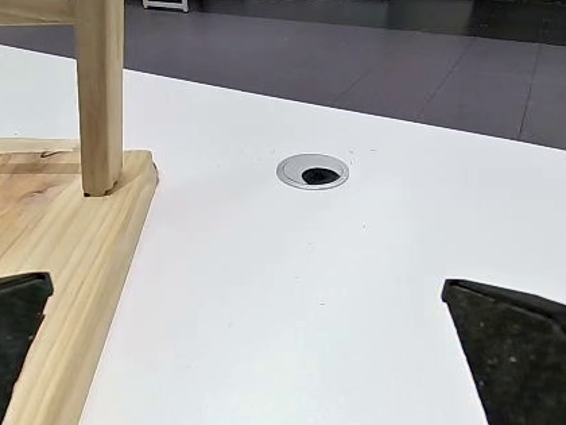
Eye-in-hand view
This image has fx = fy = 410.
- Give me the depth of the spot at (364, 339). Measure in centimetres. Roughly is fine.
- 20 cm.
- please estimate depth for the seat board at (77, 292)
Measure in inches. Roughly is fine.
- 8 in.
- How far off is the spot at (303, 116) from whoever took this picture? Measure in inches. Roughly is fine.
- 17 in.
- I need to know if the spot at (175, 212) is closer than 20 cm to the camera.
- No.
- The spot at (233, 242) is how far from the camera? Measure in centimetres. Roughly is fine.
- 26 cm.
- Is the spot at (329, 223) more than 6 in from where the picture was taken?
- Yes.
